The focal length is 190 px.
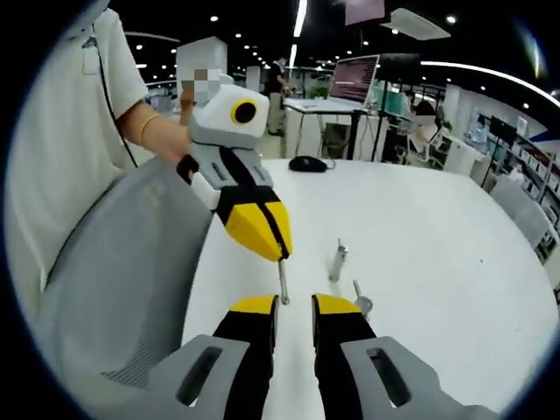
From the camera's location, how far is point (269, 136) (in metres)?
3.499

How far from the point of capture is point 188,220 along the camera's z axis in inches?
11.99

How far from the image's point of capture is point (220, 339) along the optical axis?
0.192ft

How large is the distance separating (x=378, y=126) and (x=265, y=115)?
6.417 ft

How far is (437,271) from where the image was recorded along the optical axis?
243mm

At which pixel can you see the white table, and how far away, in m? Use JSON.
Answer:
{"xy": [429, 237], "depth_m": 0.312}

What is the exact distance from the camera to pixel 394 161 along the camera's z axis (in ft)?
7.172

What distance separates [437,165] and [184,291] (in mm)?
4032

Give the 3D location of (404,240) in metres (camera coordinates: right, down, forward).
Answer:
(0.223, 0.051, 0.309)

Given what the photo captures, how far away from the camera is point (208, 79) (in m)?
0.130

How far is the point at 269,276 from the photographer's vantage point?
252 millimetres

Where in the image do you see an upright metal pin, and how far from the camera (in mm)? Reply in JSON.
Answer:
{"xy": [337, 259], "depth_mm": 218}

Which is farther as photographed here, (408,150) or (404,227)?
(408,150)

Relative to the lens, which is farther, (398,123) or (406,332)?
(398,123)

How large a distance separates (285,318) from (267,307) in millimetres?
136

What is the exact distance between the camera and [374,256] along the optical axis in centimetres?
28.0

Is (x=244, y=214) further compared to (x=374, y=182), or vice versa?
(x=374, y=182)

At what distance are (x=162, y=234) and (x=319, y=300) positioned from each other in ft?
0.889

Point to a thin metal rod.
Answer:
(282, 282)

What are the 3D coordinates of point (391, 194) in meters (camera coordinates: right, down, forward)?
(0.270, -0.050, 0.438)
